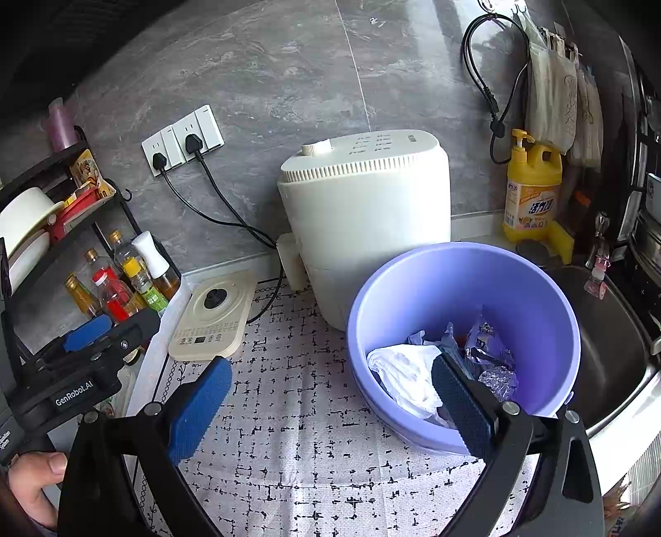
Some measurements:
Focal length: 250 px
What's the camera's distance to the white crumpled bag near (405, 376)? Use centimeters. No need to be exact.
17 centimeters
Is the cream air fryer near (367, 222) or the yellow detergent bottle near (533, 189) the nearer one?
the cream air fryer
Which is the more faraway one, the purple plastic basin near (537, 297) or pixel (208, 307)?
pixel (208, 307)
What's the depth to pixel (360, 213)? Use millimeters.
240 millimeters
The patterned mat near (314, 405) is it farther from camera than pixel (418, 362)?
yes
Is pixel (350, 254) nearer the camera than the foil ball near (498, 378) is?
no
